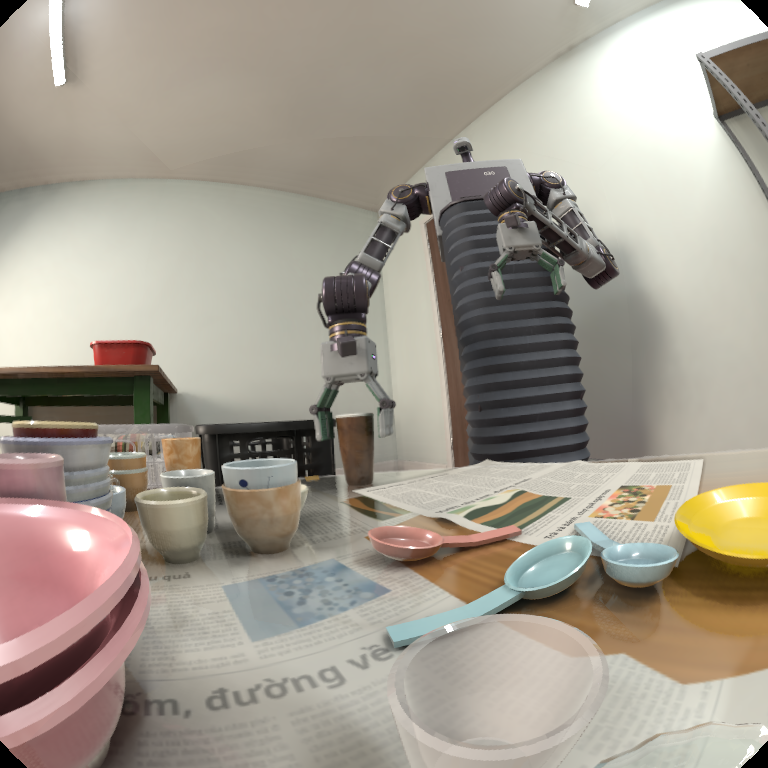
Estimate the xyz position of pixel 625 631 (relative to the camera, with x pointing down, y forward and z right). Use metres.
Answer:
(0.101, 0.073, 0.099)

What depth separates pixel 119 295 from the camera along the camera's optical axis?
167.8 centimetres

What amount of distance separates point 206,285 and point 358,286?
2.12m

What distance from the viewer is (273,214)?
7.890 ft

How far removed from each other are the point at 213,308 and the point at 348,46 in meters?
2.05

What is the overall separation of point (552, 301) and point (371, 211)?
9.414 ft

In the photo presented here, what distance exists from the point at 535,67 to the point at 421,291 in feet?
6.56

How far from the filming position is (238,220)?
2231 millimetres

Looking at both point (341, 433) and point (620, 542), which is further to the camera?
point (341, 433)

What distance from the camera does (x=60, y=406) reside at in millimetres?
1311

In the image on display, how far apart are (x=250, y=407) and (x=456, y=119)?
267.7 cm

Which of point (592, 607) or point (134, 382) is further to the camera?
point (134, 382)

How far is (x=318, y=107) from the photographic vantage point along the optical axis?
1588mm

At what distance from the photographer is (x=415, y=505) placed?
0.33 meters

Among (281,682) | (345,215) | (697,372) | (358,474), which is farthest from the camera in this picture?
(345,215)

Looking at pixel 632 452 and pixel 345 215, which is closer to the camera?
pixel 632 452

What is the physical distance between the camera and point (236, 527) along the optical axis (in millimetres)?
204

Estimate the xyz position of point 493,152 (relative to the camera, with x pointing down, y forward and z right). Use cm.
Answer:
(-158.8, 167.1, 75.1)

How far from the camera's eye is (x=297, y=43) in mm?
1022

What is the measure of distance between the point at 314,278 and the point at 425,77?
1841 millimetres

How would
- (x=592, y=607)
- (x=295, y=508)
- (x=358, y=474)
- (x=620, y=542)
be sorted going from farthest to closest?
1. (x=358, y=474)
2. (x=295, y=508)
3. (x=620, y=542)
4. (x=592, y=607)

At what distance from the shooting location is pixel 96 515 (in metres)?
0.08

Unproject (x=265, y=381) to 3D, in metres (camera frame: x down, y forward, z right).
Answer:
(-0.018, 2.226, -0.876)
